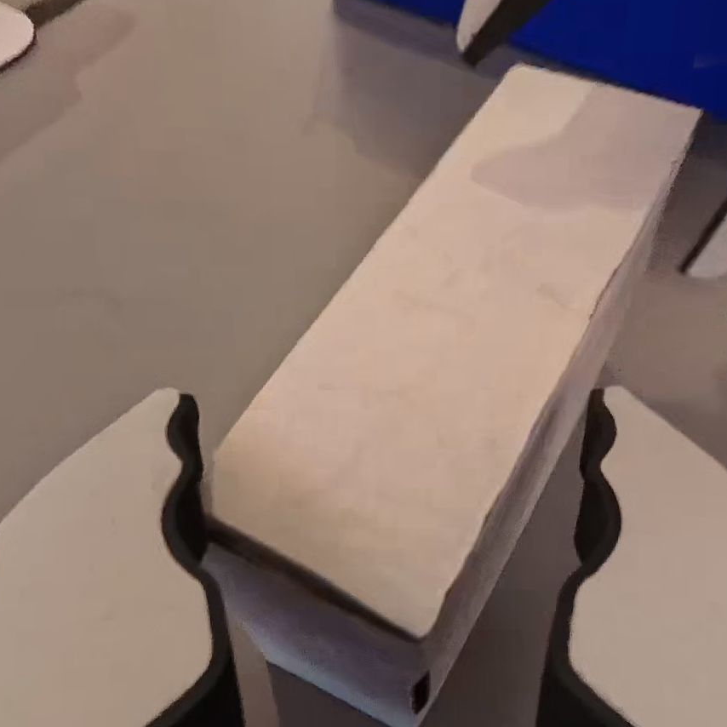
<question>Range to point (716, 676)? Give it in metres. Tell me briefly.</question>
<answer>Measured from the camera, point (716, 676) is 0.065 metres away.</answer>
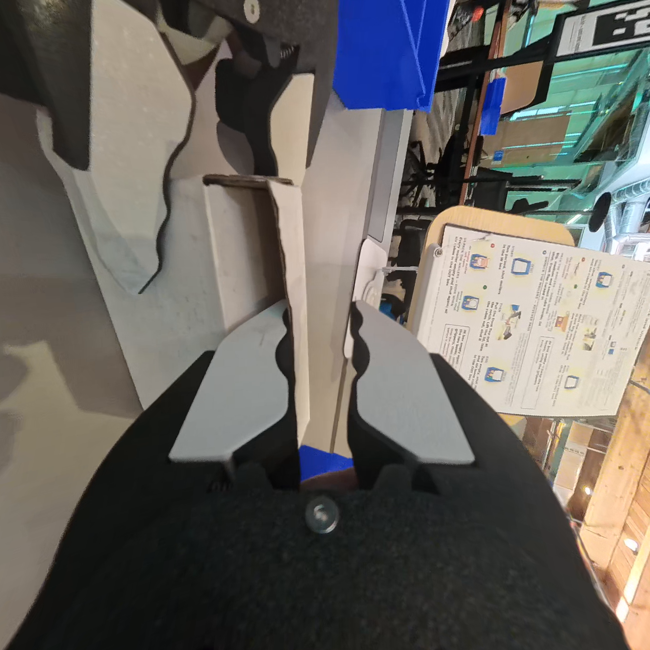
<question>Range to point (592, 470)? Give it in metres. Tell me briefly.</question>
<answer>Measured from the camera, point (592, 470) is 4.441 metres away.</answer>
